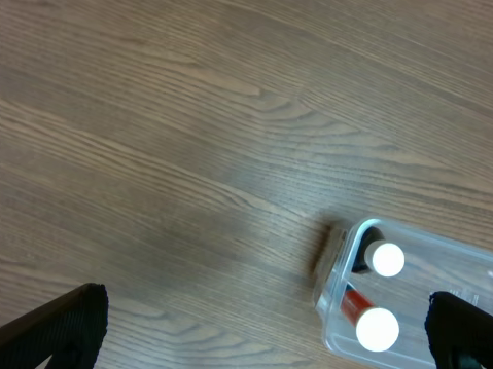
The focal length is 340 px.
end effector to the white cap near (378, 326) axial: 12 cm.
hand lateral shift for the white cap near (378, 326): Right: 9 cm.
gripper-frame vertical shift to the white cap near (378, 326): Down: 14 cm.
